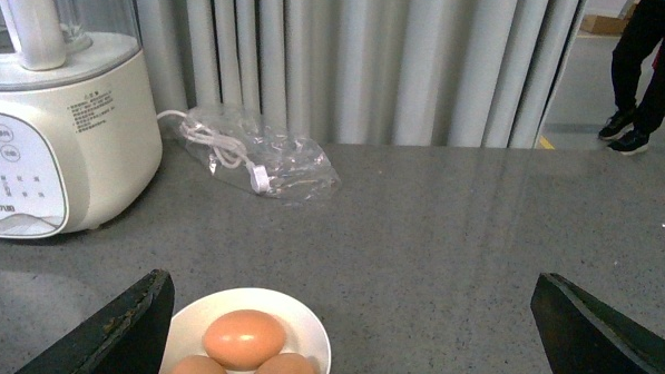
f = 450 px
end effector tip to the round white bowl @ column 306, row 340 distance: 9.2 in.
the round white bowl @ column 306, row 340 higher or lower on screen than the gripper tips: Lower.
